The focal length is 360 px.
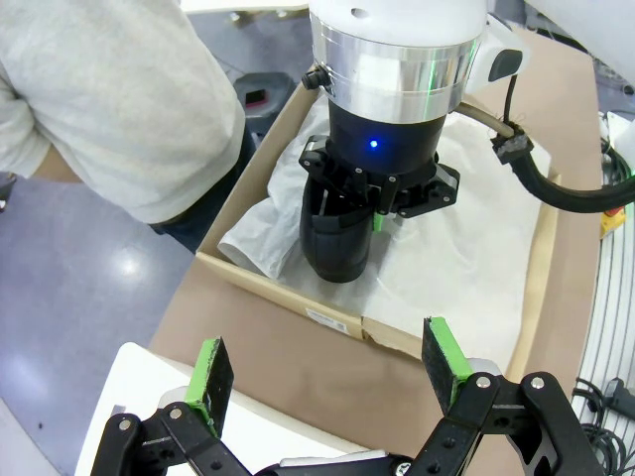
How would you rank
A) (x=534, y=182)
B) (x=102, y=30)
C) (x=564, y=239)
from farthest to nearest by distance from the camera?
(x=564, y=239) → (x=102, y=30) → (x=534, y=182)

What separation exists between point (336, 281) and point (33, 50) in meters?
0.49

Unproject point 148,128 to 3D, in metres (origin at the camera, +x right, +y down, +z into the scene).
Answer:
(-0.274, -0.185, 0.517)

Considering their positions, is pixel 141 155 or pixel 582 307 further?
pixel 141 155

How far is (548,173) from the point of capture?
0.46 meters

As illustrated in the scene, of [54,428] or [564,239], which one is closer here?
[564,239]

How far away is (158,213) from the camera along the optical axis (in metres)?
0.67

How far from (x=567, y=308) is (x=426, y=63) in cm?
45.3

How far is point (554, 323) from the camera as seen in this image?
423mm

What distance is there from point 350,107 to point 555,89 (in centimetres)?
65.7

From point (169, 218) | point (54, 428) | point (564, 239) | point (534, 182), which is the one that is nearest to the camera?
point (534, 182)

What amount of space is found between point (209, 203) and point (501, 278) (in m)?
0.58

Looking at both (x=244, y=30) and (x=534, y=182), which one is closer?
(x=534, y=182)

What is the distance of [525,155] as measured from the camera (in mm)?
201

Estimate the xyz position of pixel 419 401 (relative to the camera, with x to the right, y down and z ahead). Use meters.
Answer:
(0.129, 0.201, 0.418)

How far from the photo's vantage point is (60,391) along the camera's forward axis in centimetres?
149.6

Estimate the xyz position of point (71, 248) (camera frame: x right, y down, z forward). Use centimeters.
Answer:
(-148.0, 3.1, 181.8)

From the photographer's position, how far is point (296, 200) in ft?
1.45

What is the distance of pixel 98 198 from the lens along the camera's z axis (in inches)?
75.32

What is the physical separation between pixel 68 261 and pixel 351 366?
202.4 centimetres

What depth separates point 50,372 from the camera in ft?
5.06

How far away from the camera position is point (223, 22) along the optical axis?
2.26 meters

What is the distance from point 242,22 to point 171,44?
2177mm
